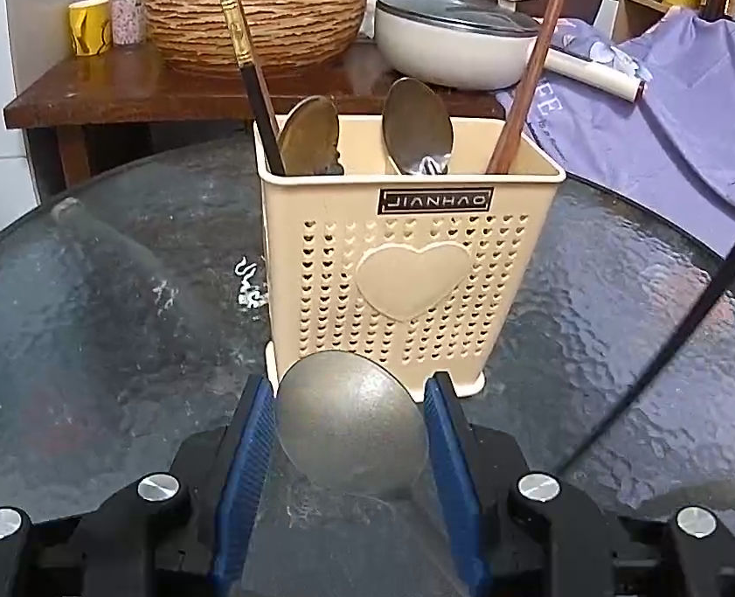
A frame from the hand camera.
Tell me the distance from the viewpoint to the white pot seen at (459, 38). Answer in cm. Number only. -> 72.0
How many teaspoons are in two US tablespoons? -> 6 teaspoons
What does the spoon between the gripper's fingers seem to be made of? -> Metal
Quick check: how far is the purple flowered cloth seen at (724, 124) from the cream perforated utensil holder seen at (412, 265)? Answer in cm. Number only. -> 84.1
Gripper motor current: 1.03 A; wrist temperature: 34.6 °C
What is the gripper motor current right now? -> The gripper motor current is 1.03 A.
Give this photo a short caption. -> A gripper holds a spoon in front of a cream utensil holder on a glass table.
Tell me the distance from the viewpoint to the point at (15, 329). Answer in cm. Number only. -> 32.9
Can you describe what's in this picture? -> A gripper with blue pads holds a spoon near a cream holder with other utensils in it, on a textured glass table, with a wooden surface, a woven basket, a white pan and a purple cloth behind.
